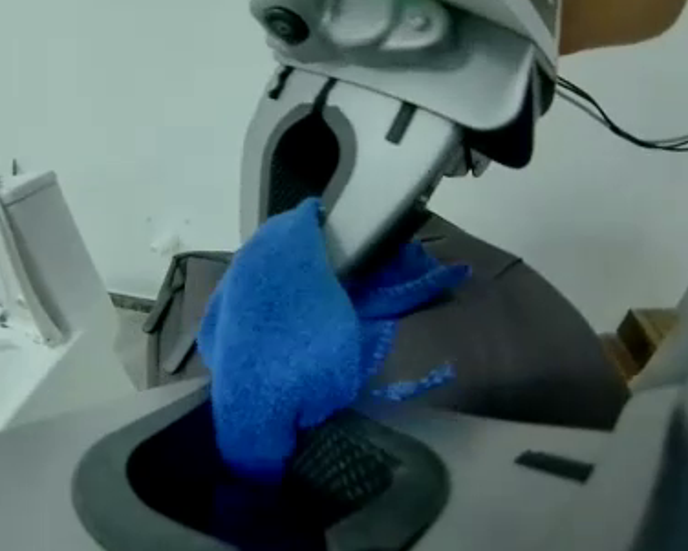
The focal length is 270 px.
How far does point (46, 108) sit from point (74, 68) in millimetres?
205

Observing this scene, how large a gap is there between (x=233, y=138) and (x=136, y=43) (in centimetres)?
38.0

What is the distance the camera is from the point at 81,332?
0.417m

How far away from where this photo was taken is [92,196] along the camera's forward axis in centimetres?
64.0

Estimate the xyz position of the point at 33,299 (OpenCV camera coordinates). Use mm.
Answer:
(-544, 65, 295)

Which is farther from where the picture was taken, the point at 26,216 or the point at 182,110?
the point at 182,110

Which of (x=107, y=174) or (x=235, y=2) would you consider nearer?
(x=235, y=2)

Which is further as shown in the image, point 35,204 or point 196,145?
point 196,145

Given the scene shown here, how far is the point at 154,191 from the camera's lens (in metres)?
0.655

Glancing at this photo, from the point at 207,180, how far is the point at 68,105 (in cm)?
55.3

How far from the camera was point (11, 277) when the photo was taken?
257 mm

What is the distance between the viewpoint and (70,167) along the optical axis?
57.3cm

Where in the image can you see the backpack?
(527,323)

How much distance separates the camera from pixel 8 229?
22.6cm

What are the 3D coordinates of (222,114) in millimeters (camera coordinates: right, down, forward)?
(-279, -400, 560)

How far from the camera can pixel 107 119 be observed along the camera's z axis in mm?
517

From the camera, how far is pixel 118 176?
61.6 centimetres

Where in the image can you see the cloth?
(269, 343)

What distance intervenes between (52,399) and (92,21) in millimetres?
980
